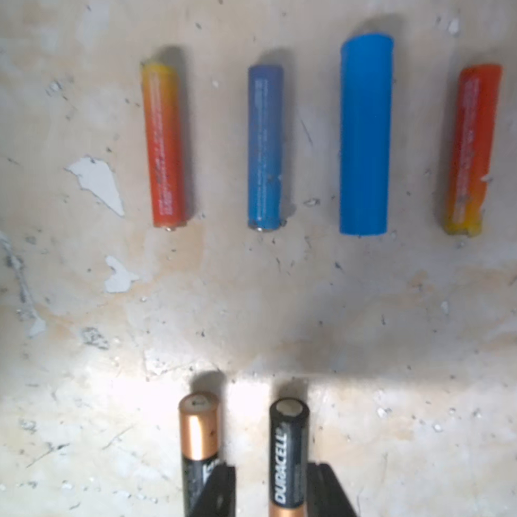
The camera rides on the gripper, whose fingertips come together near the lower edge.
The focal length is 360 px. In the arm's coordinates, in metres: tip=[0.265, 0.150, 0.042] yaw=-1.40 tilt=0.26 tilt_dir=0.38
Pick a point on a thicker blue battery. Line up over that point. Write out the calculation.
Thicker blue battery: at (367, 53)
Spot straight below the gripper: (261, 412)
Error right in the image ≈ 0.026 m
Error up in the image ≈ 0.105 m
Image right, in the arm's axes = (cos(yaw), sin(yaw)) = (cos(-1.40), sin(-1.40)) = (0.170, -0.985)
Image up, in the arm's axes = (-sin(yaw), cos(yaw)) = (0.985, 0.170)
Move = error right · image right + error up · image up = 0.026 · (0.170, -0.985) + 0.105 · (0.985, 0.170) = (0.108, -0.008) m
Goal = tip + move = (0.265, 0.150) + (0.108, -0.008) = (0.373, 0.142) m
Distance to move = √(0.108² + (-0.008)²) = 0.108 m
Lined up already (within 0.02 m)? 0.108 ≥ 0.02, so no
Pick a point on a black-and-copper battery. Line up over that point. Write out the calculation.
Black-and-copper battery: at (289, 411)
Spot straight below the gripper: (261, 412)
Error right in the image ≈ 0.009 m
Error up in the image ≈ 0.006 m
Image right, in the arm's axes = (cos(yaw), sin(yaw)) = (cos(-1.40), sin(-1.40)) = (0.170, -0.985)
Image up, in the arm's axes = (-sin(yaw), cos(yaw)) = (0.985, 0.170)
Move = error right · image right + error up · image up = 0.009 · (0.170, -0.985) + 0.006 · (0.985, 0.170) = (0.007, -0.008) m
Goal = tip + move = (0.265, 0.150) + (0.007, -0.008) = (0.272, 0.142) m
Distance to move = √(0.007² + (-0.008)²) = 0.011 m
Lined up already (within 0.02 m)? 0.011 < 0.02, so yes
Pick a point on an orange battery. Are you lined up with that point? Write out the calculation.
Orange battery: at (480, 77)
Spot straight below the gripper: (261, 412)
Error right in the image ≈ 0.057 m
Error up in the image ≈ 0.101 m
Image right, in the arm's axes = (cos(yaw), sin(yaw)) = (cos(-1.40), sin(-1.40)) = (0.170, -0.985)
Image up, in the arm's axes = (-sin(yaw), cos(yaw)) = (0.985, 0.170)
Move = error right · image right + error up · image up = 0.057 · (0.170, -0.985) + 0.101 · (0.985, 0.170) = (0.109, -0.039) m
Goal = tip + move = (0.265, 0.150) + (0.109, -0.039) = (0.374, 0.111) m
Distance to move = √(0.109² + (-0.039)²) = 0.116 m
Lined up (within 0.02 m)? 0.116 ≥ 0.02, so no
